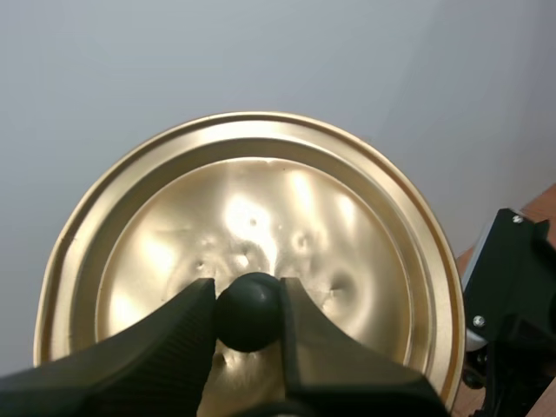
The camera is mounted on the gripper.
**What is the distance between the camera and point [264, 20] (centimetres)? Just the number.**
35.0

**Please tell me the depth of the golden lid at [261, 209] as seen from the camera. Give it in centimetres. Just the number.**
15.1

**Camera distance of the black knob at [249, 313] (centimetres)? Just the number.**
11.7

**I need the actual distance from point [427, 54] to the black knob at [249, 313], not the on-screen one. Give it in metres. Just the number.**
0.456

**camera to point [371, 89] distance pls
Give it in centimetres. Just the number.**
43.2

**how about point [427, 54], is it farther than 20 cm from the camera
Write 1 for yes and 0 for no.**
1

